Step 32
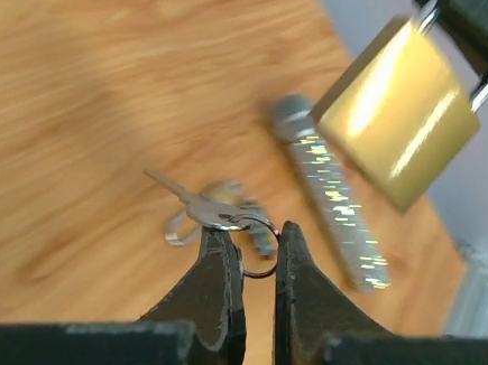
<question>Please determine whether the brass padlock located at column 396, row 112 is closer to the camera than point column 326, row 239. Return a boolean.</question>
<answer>true</answer>
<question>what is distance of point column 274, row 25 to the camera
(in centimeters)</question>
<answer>Somewhere near 60.9 centimeters.</answer>
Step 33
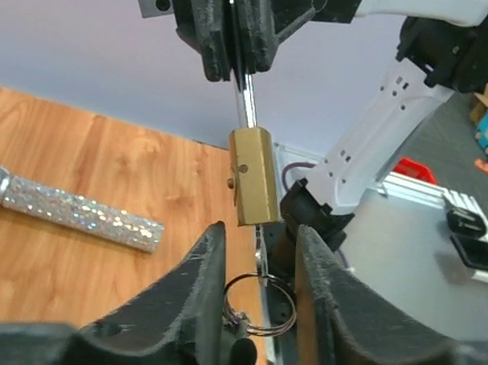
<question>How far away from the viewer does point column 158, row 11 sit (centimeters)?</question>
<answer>Roughly 20.0 centimeters from the viewpoint.</answer>
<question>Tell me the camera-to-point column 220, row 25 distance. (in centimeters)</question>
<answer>Its depth is about 12.5 centimeters.</answer>
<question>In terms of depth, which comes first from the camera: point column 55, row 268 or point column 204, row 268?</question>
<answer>The closer one is point column 204, row 268.</answer>
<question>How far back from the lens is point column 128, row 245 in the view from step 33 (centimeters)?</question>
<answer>It's roughly 62.0 centimeters from the lens.</answer>
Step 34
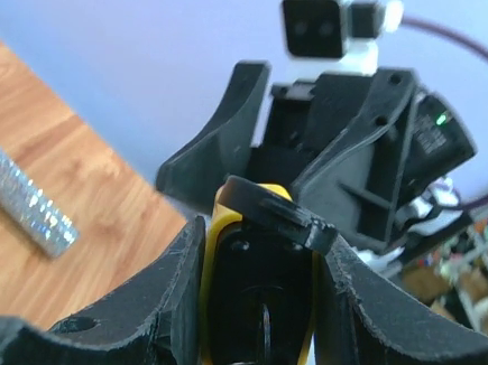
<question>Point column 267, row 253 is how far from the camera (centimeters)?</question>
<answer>Its depth is about 12.9 centimeters.</answer>
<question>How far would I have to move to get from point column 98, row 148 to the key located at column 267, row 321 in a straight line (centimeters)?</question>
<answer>Looks like 67.2 centimeters.</answer>
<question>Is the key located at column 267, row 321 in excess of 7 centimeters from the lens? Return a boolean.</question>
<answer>true</answer>
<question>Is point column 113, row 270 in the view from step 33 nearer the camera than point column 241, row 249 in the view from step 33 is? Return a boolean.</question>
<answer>true</answer>
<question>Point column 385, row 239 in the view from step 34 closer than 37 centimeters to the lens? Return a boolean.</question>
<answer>true</answer>
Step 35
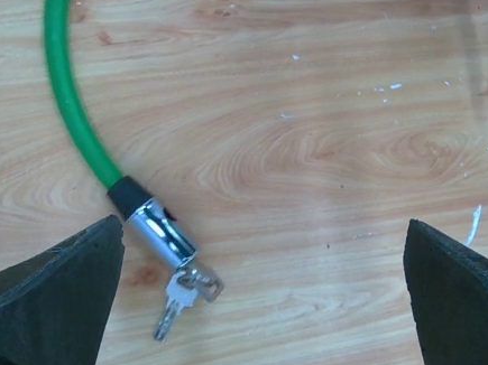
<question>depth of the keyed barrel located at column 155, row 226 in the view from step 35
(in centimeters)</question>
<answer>The keyed barrel located at column 155, row 226 in the view from step 35 sits about 26.9 centimeters away.</answer>
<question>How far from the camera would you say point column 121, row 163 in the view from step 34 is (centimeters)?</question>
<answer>Depth: 77.2 centimeters.</answer>
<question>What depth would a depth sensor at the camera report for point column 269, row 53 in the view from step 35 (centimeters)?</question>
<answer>Point column 269, row 53 in the view from step 35 sits about 30.6 centimeters away.</answer>
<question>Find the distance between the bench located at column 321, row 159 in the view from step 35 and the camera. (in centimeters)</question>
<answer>The camera is 30.2 centimeters from the bench located at column 321, row 159 in the view from step 35.</answer>
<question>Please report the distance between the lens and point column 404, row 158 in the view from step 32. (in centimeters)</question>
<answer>Maybe 16.5 centimeters.</answer>
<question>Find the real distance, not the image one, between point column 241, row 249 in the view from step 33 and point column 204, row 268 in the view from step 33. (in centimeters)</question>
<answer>Around 59.8 centimeters, point to point.</answer>
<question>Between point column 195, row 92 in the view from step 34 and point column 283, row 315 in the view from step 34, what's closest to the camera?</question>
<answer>Point column 283, row 315 in the view from step 34 is nearer the lens.</answer>
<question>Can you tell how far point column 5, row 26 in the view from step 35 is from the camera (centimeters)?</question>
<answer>28.2 centimeters.</answer>
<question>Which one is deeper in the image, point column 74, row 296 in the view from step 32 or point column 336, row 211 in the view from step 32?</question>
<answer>Point column 336, row 211 in the view from step 32 sits farther back.</answer>
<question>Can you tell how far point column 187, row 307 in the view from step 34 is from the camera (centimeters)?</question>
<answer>Its depth is about 9.9 centimeters.</answer>
